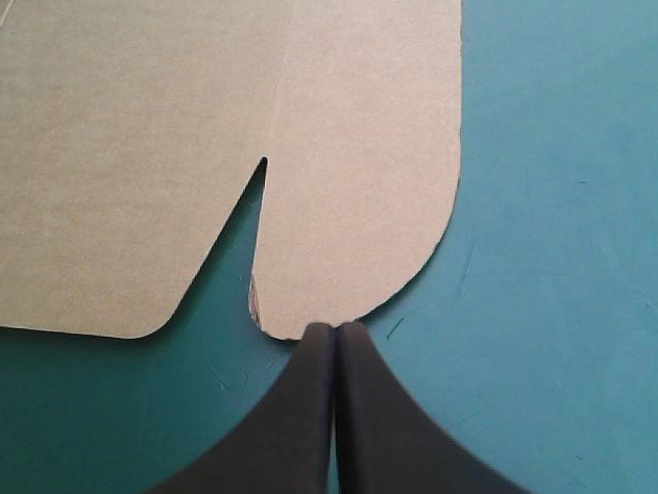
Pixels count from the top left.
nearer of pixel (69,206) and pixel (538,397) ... pixel (538,397)
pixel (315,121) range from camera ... 27 centimeters
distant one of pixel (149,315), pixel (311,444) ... pixel (149,315)
